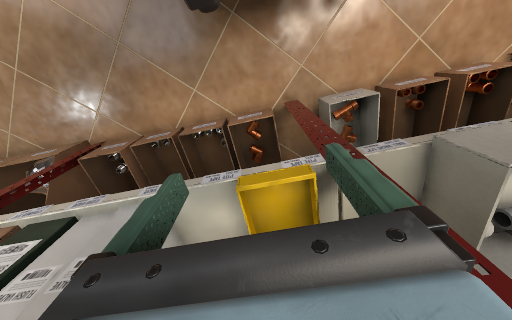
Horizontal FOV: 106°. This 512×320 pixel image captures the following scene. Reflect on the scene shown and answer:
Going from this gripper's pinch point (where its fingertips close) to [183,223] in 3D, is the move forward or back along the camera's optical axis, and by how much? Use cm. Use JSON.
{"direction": "forward", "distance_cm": 22.3}

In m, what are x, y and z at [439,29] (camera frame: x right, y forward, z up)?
(0.642, 0.686, 0.457)

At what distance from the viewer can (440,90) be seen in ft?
2.214

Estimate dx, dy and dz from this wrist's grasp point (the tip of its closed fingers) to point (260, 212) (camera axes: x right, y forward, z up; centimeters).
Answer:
(1.0, 20.6, -8.8)

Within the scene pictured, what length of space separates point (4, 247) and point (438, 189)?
0.705 meters

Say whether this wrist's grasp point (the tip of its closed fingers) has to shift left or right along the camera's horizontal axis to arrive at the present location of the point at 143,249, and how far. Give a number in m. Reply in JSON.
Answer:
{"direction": "left", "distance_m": 0.054}

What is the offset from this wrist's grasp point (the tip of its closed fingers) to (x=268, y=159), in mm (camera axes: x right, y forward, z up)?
(60, 748, 10)

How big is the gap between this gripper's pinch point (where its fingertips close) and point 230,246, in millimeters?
93

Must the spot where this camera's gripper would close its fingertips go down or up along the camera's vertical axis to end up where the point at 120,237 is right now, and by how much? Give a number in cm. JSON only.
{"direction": "down", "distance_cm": 3.0}

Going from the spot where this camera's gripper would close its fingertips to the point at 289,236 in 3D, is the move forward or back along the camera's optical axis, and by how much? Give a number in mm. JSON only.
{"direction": "back", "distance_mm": 92}

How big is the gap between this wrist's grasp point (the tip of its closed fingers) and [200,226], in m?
0.277

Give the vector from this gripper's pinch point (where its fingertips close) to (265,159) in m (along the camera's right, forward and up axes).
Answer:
(0.046, 0.748, 0.010)

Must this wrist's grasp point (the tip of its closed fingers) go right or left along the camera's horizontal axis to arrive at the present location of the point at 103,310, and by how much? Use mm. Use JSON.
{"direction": "left", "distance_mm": 38}

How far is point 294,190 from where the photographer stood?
0.338 m

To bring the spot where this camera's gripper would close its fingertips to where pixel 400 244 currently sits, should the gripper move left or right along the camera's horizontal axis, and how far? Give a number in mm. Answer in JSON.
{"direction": "right", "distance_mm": 40}

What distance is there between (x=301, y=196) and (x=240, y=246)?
297 millimetres

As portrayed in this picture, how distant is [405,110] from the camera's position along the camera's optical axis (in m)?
0.805

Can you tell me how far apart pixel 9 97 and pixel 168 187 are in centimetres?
115.6

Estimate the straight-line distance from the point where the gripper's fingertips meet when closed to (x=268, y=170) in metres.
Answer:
0.183

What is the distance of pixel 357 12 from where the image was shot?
0.663 m
